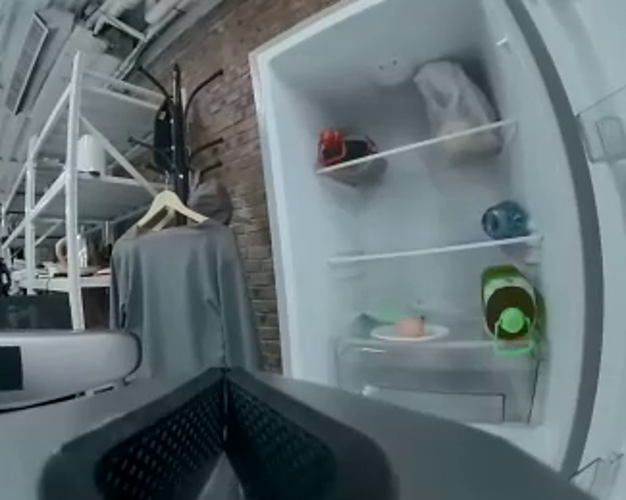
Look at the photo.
Question: Pixel (160, 485) vs pixel (426, 197): is the first one nearer the camera? Return JSON.
Answer: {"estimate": true}

Question: What's the front-to-back distance from pixel (164, 466) to pixel (189, 74), relative to the camera? (in m) Return JSON.
Answer: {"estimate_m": 1.385}

Question: Depth of pixel (436, 383) from the viewer? (in m) Return JSON.
Answer: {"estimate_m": 0.520}

